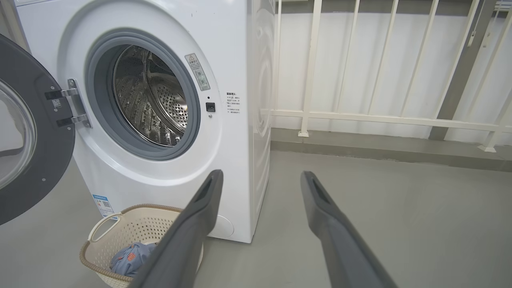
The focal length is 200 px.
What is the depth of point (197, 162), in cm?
53.4
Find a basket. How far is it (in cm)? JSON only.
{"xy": [132, 228], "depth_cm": 60.2}
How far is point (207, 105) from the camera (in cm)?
46.0
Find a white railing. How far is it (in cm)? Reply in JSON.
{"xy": [380, 115], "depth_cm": 117.3}
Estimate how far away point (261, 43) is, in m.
0.486
